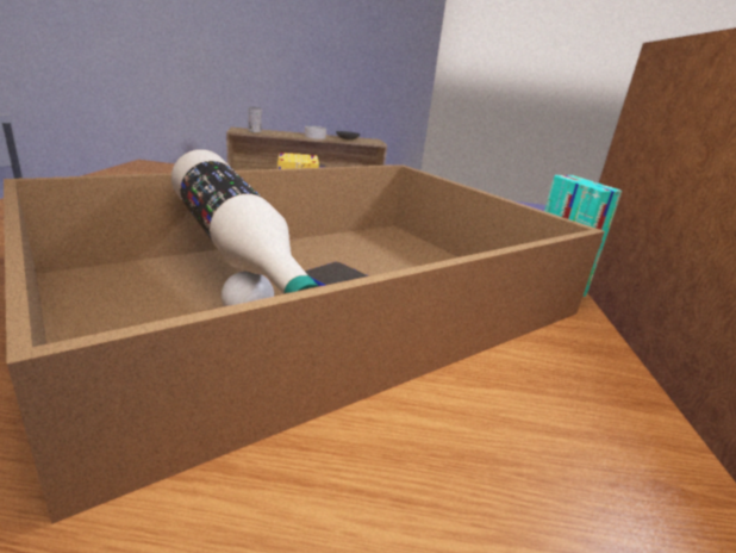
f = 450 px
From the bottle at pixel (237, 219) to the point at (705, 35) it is 85.4 centimetres.
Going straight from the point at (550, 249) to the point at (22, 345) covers 47.8 centimetres.
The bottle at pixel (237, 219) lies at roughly 45.5 centimetres from the camera.
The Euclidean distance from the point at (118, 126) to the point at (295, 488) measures 276.1 centimetres.
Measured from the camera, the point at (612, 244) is 99.6 centimetres away.
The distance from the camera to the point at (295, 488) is 31.8 centimetres.
